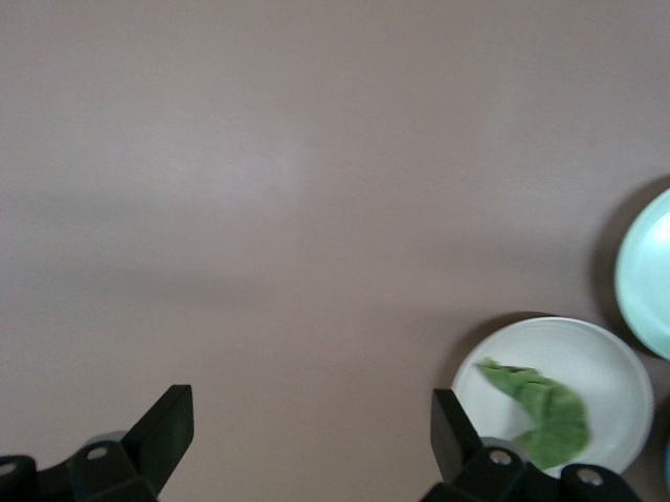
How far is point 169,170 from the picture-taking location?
0.450 m

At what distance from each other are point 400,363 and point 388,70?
0.314 m

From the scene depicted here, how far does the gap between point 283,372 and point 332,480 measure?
14.4 cm

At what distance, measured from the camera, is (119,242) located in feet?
1.529

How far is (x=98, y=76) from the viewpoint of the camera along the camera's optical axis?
44.5 centimetres

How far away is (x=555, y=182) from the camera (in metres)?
0.413

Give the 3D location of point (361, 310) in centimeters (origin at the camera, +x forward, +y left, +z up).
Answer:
(44.9, -2.6, -6.0)

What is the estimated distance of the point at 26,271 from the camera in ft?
1.581

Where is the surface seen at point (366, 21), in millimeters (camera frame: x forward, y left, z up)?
(412, -29, 240)

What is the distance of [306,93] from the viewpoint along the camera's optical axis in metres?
0.426

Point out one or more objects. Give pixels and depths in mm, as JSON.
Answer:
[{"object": "lettuce", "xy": [539, 413], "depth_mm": 418}, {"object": "beige plate", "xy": [607, 356], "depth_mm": 412}]

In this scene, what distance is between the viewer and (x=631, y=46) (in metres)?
0.392

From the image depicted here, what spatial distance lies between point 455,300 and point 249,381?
0.828 feet

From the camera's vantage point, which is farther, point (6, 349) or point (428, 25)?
point (6, 349)

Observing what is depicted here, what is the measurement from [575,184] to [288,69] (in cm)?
32.0

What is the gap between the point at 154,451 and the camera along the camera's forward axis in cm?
12.1

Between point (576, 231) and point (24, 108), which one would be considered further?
point (24, 108)

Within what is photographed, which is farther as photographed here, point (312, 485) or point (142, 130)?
point (312, 485)
